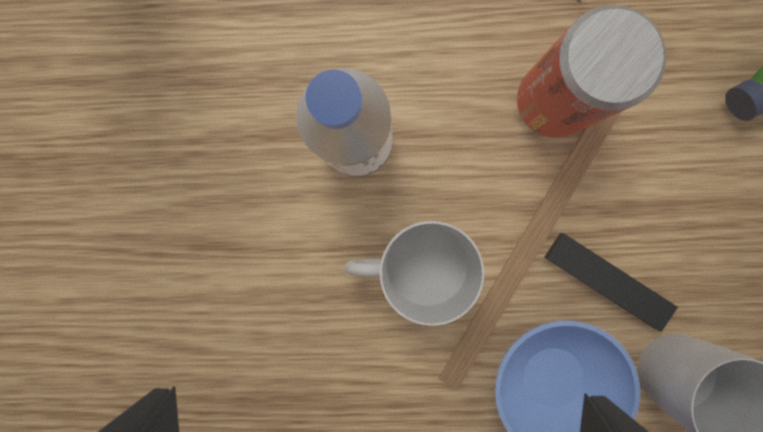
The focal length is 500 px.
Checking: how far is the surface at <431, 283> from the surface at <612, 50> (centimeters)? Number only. 22
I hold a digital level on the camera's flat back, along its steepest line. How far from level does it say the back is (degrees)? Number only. 2
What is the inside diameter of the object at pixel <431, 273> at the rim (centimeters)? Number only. 7
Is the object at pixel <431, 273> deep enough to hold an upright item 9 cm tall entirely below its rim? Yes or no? no
